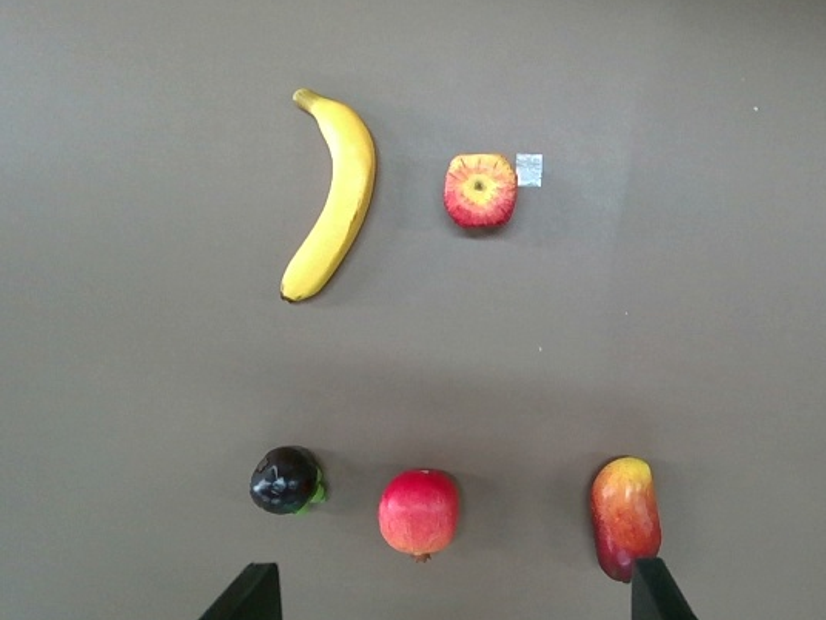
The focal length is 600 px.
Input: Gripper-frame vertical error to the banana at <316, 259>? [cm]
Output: It's 10.8 cm up.
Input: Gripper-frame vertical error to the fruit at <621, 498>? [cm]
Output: Move 11.2 cm down.
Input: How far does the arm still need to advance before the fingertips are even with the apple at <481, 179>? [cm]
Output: Around 35.1 cm forward.
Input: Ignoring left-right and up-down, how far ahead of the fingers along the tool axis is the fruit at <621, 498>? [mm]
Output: The fruit at <621, 498>: 382 mm.
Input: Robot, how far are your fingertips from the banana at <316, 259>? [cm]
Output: About 43.0 cm from the banana at <316, 259>.
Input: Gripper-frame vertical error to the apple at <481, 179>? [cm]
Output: It's 17.2 cm up in the gripper's frame.
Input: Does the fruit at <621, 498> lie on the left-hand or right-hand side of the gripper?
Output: right
